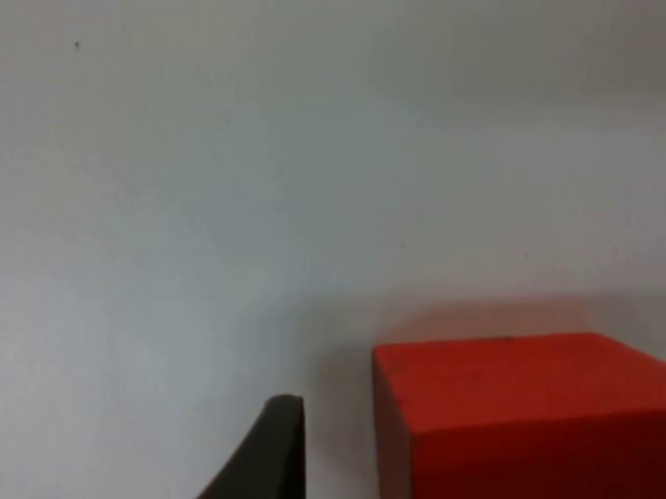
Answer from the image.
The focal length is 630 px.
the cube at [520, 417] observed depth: 3.8 inches
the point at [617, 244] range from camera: 5.8 inches
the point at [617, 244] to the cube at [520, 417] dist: 2.7 inches
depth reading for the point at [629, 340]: 5.9 inches
